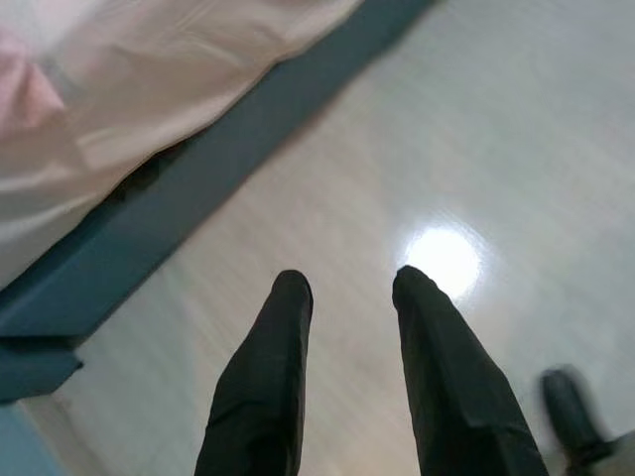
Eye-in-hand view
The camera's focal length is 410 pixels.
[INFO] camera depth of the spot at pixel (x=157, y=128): 463 millimeters
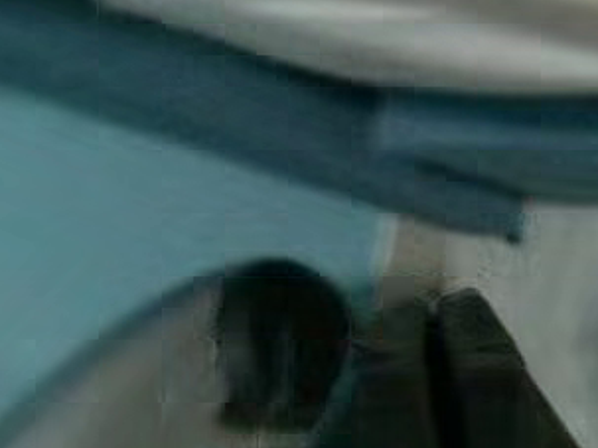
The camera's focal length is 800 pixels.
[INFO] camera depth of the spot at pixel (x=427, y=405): 75 millimeters
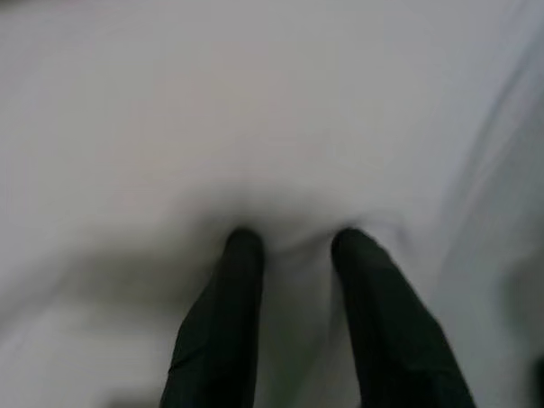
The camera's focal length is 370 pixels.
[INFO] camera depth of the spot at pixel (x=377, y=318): 67 millimeters
